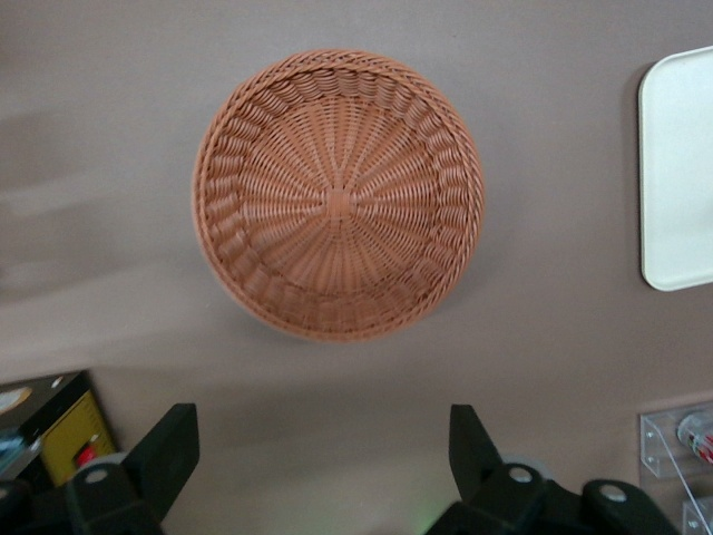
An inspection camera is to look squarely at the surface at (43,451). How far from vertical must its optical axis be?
90 degrees
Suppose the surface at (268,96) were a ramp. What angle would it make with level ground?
59 degrees
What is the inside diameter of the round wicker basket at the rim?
27.4 cm
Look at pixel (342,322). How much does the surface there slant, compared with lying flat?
61 degrees
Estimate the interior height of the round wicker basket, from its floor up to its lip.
4.8 cm
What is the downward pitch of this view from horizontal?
74 degrees
